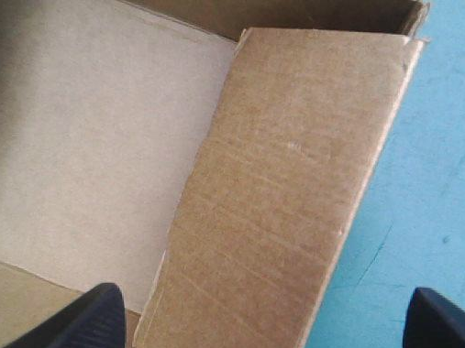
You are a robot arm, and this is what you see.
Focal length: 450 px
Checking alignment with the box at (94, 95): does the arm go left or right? left
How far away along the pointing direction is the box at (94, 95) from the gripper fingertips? about 0.179 m
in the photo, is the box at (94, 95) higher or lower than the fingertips higher
